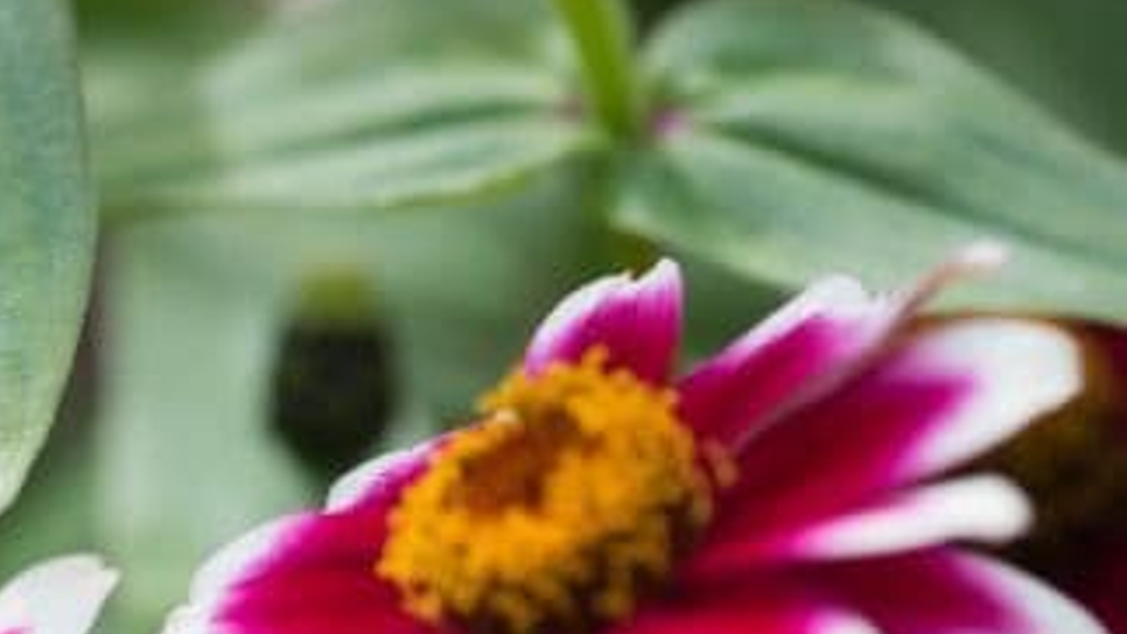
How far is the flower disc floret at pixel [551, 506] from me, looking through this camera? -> About 26.8 cm.
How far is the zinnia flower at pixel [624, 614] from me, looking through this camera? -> About 26.7 cm.
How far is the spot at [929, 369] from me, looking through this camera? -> About 27.2 cm.
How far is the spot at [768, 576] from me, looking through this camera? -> About 26.5 cm.
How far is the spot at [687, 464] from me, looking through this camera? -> About 27.1 cm.
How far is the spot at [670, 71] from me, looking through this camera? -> About 37.4 cm.
